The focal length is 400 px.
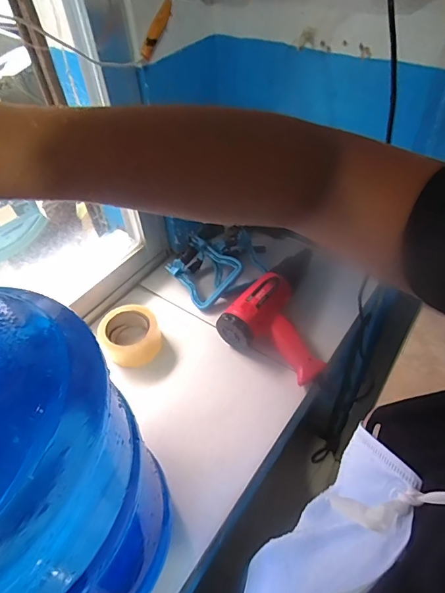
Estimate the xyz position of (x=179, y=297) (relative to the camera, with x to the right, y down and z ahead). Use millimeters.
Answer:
(-88, 2, 805)

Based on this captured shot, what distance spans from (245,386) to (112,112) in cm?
53.9

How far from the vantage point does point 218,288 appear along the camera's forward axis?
778mm

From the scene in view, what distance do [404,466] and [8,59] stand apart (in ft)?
6.843

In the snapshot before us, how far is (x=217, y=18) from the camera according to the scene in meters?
0.671

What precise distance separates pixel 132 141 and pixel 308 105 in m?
0.606

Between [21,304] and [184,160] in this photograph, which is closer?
[184,160]

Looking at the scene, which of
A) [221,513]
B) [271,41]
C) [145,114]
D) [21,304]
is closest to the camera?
[145,114]

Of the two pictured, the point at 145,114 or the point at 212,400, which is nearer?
the point at 145,114

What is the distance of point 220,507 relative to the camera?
0.565 m

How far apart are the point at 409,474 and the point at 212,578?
111.5cm

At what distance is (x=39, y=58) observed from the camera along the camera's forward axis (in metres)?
0.744

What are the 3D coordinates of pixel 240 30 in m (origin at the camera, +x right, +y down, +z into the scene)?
(0.031, -0.450, 0.669)

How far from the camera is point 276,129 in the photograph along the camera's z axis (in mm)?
265

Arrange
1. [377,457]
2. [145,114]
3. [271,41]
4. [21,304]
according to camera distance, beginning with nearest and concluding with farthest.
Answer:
[145,114], [377,457], [21,304], [271,41]

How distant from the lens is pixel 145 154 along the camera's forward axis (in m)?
0.242

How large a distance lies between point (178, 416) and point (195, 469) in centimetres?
8.7

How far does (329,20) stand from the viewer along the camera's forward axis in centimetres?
57.3

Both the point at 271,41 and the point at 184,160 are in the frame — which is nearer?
the point at 184,160

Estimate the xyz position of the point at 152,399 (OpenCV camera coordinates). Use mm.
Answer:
(-118, 173, 663)

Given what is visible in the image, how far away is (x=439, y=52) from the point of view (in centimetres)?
52.7

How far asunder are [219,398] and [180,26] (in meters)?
0.634

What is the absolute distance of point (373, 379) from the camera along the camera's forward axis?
2.854 ft
